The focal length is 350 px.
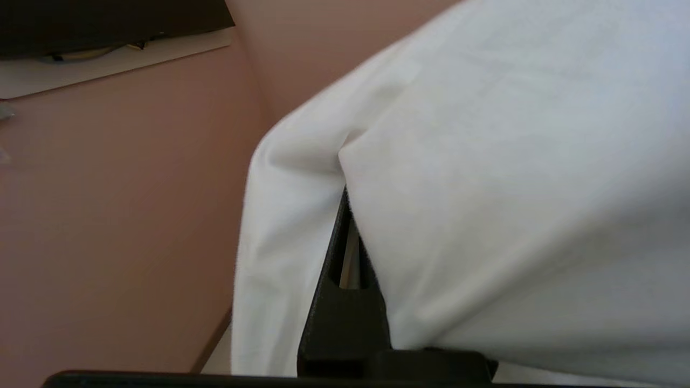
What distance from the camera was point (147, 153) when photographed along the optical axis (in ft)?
4.092

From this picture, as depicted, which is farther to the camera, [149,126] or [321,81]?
[321,81]

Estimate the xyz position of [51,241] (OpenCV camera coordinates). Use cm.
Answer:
(-79.2, 11.8, 93.8)

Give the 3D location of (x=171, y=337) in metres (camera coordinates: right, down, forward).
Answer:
(-0.612, 0.491, 1.228)

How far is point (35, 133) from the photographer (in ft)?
3.094

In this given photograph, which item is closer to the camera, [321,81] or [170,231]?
[170,231]

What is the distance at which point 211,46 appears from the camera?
161.8cm

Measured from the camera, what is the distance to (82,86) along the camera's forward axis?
1.073 m

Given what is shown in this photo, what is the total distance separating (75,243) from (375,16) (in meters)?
1.537

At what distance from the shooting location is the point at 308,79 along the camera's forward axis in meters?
1.891

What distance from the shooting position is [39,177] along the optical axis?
933mm

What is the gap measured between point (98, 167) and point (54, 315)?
0.435m

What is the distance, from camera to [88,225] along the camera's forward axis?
1030 millimetres

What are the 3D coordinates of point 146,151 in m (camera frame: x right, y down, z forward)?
(-0.707, -0.167, 1.243)

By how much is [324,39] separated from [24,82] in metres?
1.230

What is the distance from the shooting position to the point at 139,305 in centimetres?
113.8

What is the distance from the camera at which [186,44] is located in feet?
4.869

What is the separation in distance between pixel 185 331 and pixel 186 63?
107.7cm

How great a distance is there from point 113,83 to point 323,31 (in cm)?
99.5

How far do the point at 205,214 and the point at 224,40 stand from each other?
871 mm

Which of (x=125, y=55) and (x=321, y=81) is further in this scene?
(x=321, y=81)
